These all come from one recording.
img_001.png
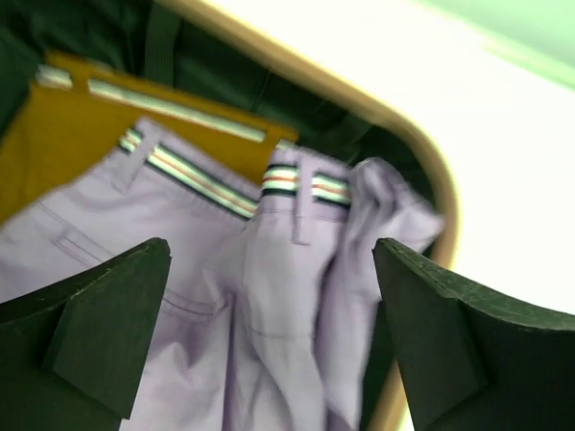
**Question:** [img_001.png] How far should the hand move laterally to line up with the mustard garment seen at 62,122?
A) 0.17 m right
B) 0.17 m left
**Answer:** B)

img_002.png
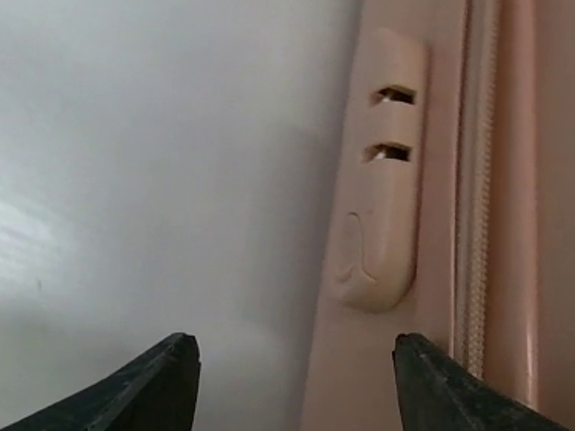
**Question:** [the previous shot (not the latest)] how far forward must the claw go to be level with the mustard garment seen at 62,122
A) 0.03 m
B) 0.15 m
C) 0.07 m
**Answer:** B)

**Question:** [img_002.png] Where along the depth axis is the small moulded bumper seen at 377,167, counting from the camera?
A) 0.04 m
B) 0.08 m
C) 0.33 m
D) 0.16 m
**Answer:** D)

